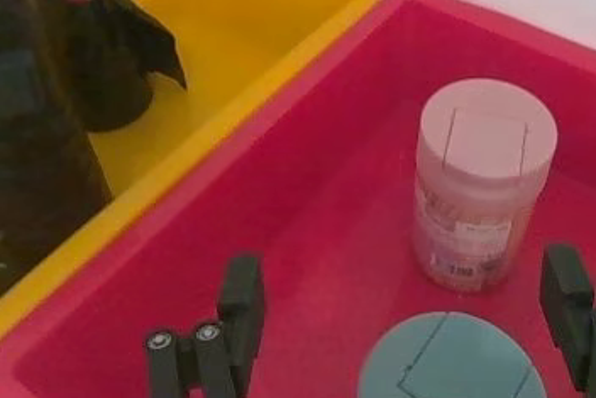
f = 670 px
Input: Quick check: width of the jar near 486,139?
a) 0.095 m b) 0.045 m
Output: b
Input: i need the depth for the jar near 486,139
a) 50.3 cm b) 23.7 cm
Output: b
